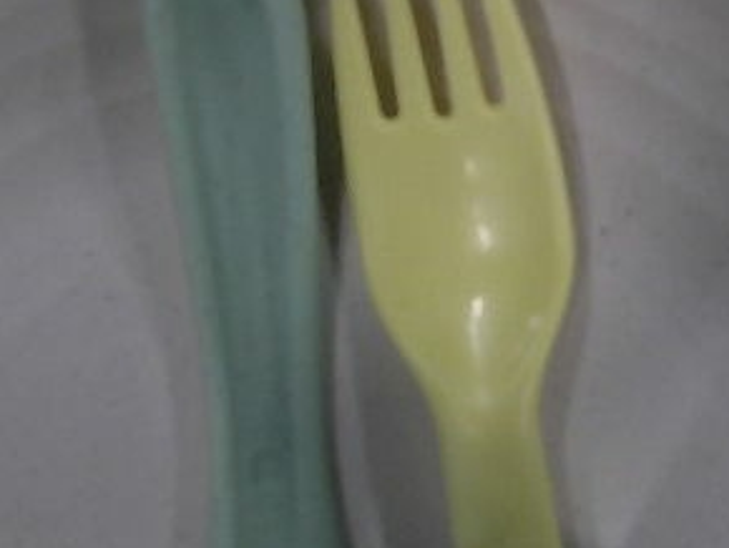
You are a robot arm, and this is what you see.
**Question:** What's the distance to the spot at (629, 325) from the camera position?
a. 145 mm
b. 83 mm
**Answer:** a

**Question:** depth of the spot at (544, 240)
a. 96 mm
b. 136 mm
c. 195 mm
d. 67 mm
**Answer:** b

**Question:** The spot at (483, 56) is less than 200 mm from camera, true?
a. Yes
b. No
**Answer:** a

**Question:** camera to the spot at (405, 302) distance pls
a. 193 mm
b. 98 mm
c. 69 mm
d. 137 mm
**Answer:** d

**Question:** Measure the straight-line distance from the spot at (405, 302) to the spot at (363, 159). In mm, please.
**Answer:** 18 mm

